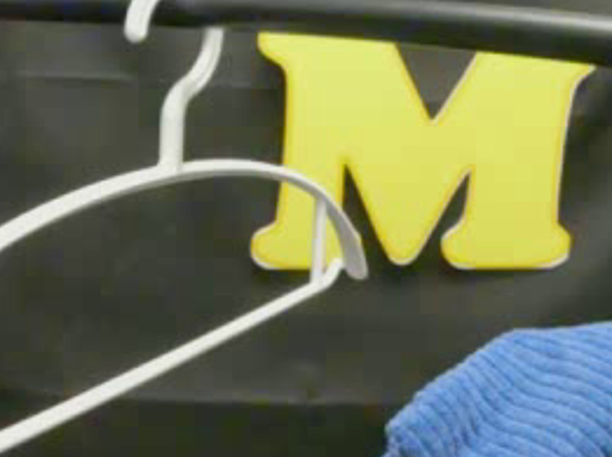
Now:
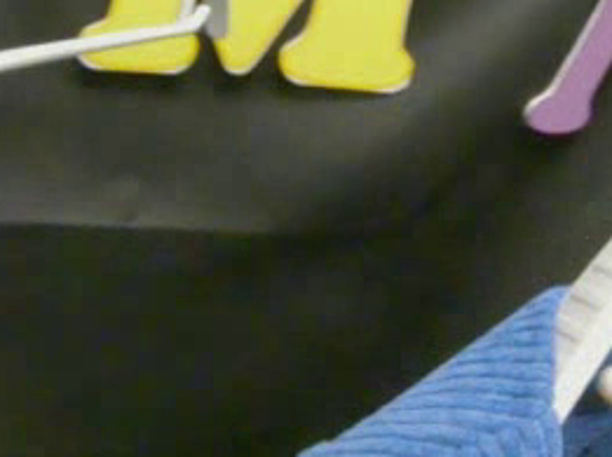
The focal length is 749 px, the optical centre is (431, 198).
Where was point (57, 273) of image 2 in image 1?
[248, 440]
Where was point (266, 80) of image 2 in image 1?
[430, 267]
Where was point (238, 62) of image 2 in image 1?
[401, 252]
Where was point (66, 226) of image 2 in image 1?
[254, 401]
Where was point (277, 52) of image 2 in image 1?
[438, 240]
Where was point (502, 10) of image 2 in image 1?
out of view
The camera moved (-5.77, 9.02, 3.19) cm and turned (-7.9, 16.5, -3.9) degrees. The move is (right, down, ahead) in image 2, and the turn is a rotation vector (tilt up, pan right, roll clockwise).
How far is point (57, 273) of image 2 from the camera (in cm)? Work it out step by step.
Same point in image 1: (248, 440)
Lens distortion: too large to triangulate
Depth by eye ≈ 64.8 cm
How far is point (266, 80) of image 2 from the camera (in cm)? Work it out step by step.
Same point in image 1: (430, 267)
Lens distortion: too large to triangulate
Depth by eye ≈ 67.0 cm
